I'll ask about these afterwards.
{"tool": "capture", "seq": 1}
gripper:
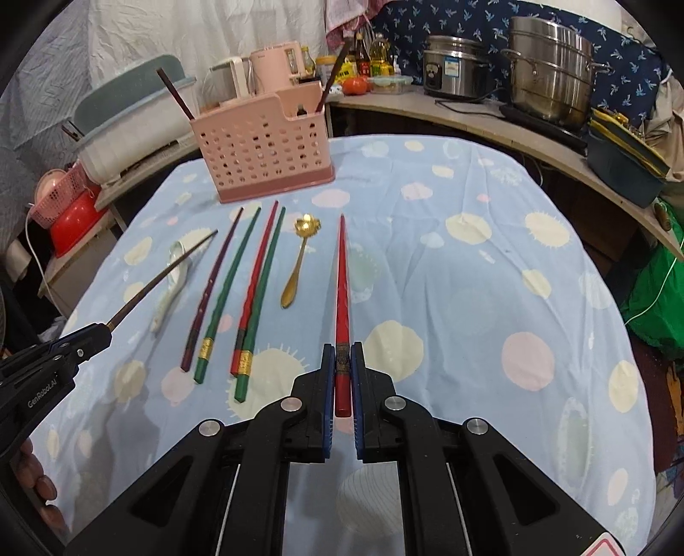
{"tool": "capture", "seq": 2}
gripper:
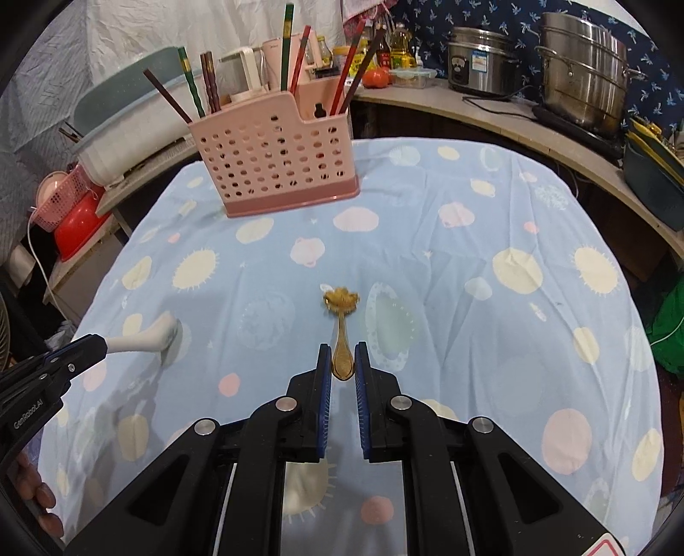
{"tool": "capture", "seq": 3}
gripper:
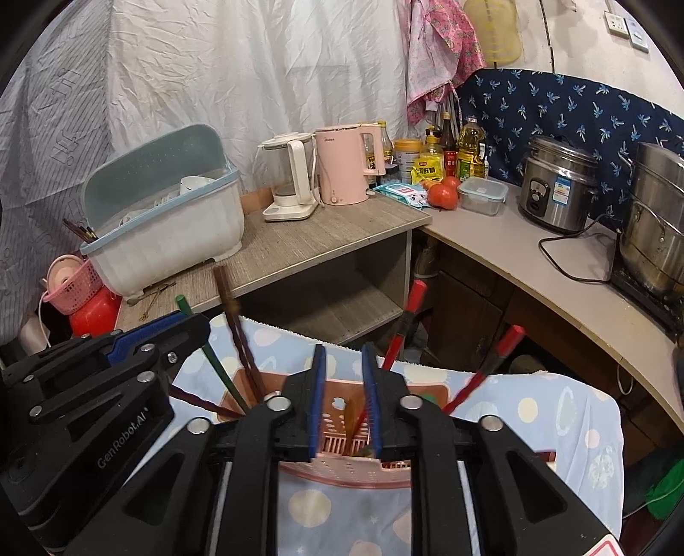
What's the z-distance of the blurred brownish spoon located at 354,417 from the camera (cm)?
Approximately 24.0 cm.
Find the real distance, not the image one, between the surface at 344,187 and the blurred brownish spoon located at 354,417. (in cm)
Just about 62.5 cm.
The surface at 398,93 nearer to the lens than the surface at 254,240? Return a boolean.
false
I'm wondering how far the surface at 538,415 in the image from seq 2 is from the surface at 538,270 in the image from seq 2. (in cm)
Straight line: 13.1 cm.
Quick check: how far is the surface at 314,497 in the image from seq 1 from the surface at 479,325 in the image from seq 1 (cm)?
I'd say 16.6 cm.
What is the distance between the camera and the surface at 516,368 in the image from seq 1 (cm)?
The depth is 15.5 cm.
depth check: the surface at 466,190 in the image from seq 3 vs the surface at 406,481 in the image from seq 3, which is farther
The surface at 466,190 in the image from seq 3.
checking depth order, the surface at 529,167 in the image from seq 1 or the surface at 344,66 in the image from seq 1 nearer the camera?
The surface at 529,167 in the image from seq 1, by the look of it.
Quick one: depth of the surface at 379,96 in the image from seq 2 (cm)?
Estimated at 62.5 cm.
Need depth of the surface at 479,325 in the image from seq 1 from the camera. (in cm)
It's about 18.3 cm away.
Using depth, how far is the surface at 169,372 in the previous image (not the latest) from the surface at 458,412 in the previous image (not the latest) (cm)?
That's roughly 23.4 cm.
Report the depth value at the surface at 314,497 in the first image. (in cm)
11.9 cm from the camera.
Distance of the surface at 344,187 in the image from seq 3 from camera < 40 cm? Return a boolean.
false
